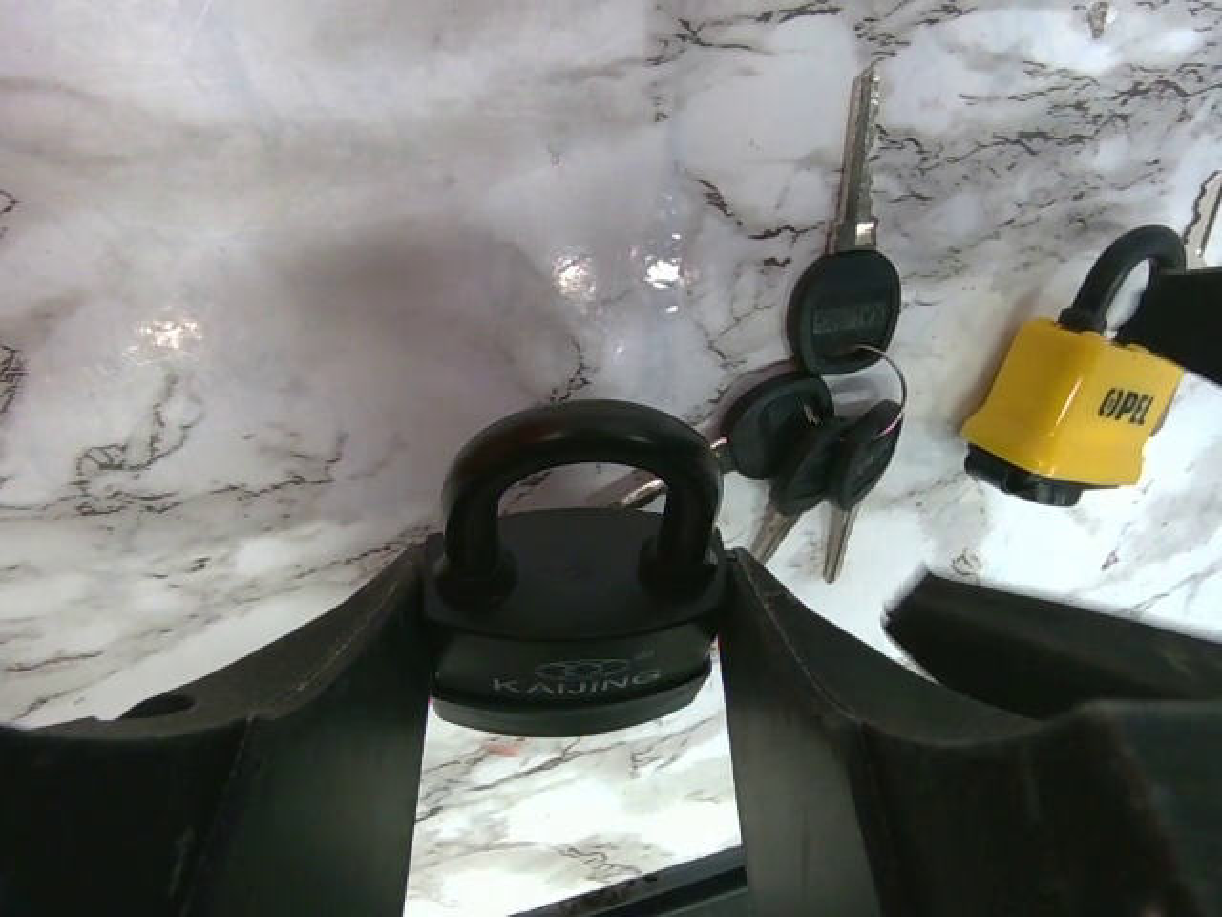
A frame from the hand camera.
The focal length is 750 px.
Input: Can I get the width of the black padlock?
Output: 2.0 in
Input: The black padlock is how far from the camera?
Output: 4.7 in
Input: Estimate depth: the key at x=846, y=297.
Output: 6.6 in
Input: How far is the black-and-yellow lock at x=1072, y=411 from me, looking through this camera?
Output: 6.9 in
